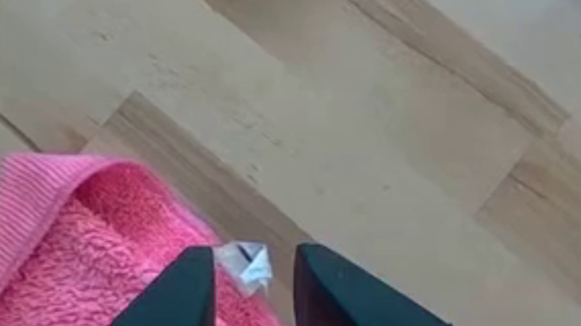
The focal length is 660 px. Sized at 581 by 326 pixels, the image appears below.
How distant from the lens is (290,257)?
251 mm

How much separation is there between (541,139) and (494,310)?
0.068 meters

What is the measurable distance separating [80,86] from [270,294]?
0.108m

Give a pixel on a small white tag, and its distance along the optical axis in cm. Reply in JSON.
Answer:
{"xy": [247, 263], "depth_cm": 22.9}

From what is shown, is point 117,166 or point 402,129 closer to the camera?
point 117,166

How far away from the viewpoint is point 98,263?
0.214 metres

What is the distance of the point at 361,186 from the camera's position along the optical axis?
0.847ft

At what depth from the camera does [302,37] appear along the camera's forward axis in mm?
264

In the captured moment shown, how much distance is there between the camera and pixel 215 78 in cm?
25.8

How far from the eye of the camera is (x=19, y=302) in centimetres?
21.1

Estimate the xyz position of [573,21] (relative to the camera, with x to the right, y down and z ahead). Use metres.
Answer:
(0.111, -0.056, 0.277)

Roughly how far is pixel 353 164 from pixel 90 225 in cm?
10.2

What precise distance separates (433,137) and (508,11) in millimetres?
60

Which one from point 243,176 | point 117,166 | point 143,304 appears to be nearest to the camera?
point 143,304

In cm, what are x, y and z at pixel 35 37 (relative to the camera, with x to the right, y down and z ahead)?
(-10.2, -5.0, 25.3)

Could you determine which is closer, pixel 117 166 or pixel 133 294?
pixel 133 294

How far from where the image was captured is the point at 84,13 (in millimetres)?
257

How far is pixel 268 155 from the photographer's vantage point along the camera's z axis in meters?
0.256
